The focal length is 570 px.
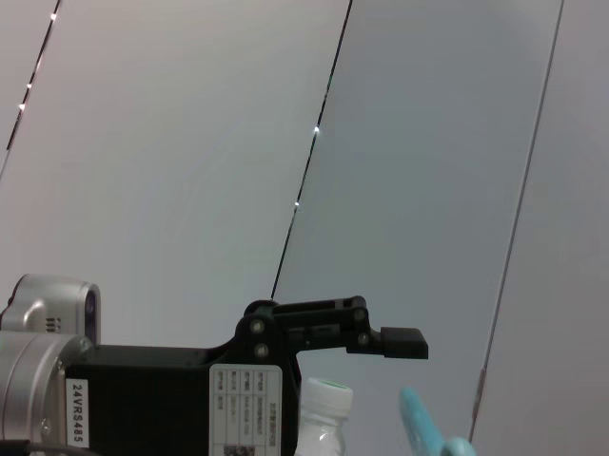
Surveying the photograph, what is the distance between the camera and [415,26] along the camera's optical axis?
806 mm

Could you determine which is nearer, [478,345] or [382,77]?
[478,345]

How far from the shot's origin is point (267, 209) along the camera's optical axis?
883 mm

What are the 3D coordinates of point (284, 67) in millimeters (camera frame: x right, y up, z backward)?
(-41, 249, -888)

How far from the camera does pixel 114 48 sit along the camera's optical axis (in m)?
0.754

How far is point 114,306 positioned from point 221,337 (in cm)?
16.4

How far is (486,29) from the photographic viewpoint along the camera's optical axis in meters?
0.696

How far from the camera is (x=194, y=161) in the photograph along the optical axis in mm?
815

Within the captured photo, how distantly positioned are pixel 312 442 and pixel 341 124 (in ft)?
1.955

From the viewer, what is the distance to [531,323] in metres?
0.541

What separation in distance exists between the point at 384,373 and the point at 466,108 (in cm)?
32.6

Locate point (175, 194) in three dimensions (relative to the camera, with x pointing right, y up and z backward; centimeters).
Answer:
(-18.8, 4.9, -80.1)

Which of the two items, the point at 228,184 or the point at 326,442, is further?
the point at 228,184

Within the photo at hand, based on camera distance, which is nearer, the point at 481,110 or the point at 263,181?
the point at 481,110

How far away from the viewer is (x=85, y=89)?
28.98 inches

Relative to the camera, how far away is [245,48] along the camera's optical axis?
0.852 meters

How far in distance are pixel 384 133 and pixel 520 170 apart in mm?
235
